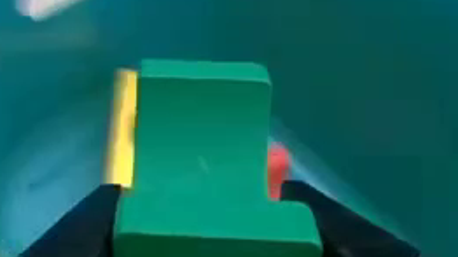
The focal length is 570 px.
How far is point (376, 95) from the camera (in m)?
0.25
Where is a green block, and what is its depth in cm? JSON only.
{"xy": [217, 247], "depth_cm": 8.1}
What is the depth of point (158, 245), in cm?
8.2
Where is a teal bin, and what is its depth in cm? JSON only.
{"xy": [439, 123], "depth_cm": 23.9}
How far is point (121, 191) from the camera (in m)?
0.10
